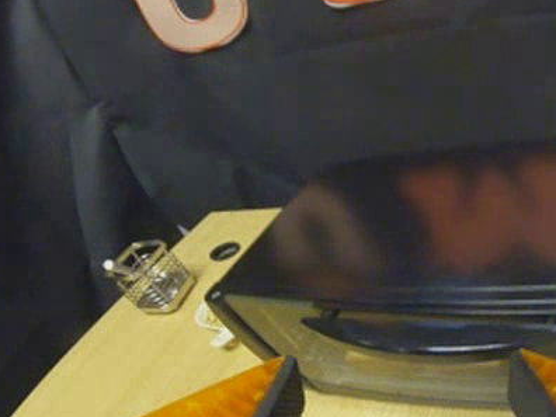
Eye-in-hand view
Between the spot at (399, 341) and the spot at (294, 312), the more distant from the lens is the spot at (294, 312).
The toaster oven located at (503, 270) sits twenty-four centimetres from the camera.
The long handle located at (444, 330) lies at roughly twenty-four centimetres from the camera.
